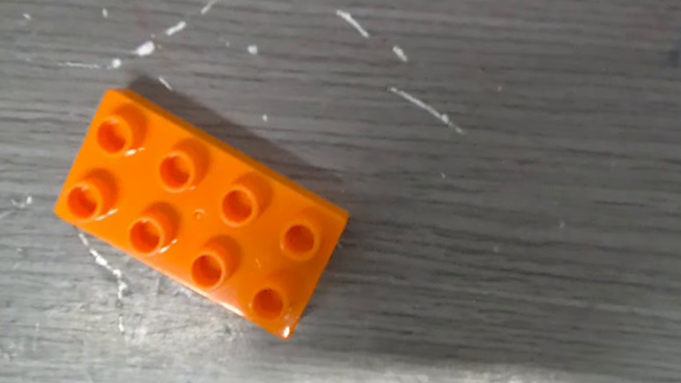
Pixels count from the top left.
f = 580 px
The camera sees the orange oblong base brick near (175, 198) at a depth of 13.4 centimetres.
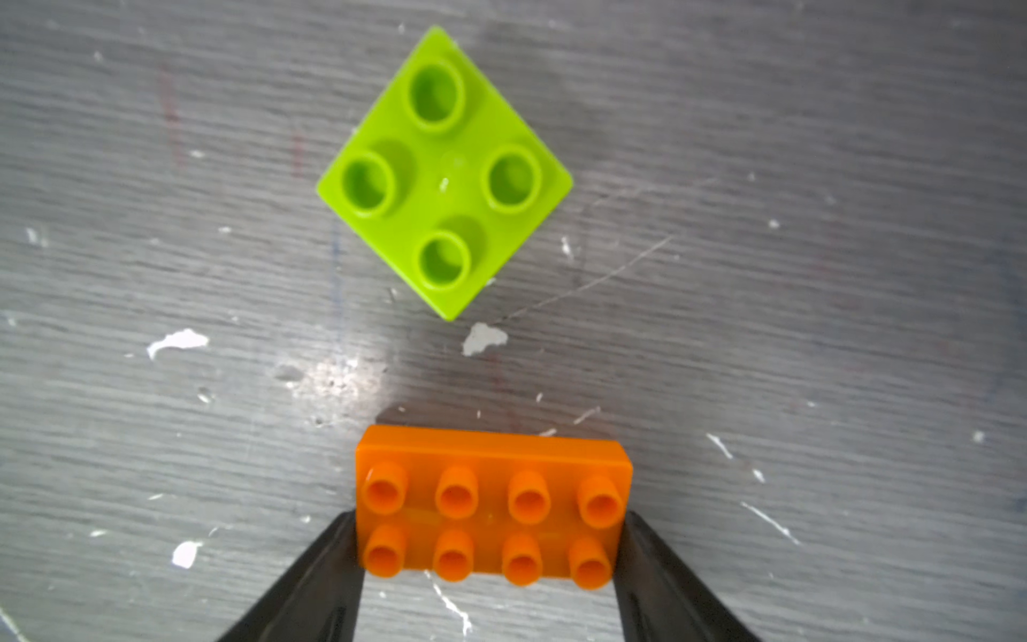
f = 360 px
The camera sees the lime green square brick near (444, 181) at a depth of 5.8 centimetres.
